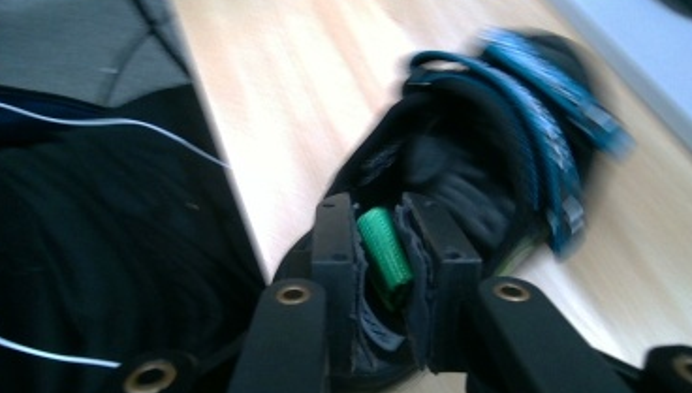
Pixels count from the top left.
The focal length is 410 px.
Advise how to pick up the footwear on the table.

Grip it firmly by a strap

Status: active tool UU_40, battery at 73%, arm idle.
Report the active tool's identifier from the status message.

UU_40

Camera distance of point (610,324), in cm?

17.4 cm.

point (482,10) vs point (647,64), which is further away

Point (482,10).

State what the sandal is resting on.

A light wooden surface

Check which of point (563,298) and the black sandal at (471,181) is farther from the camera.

Point (563,298).

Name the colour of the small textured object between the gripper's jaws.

Green

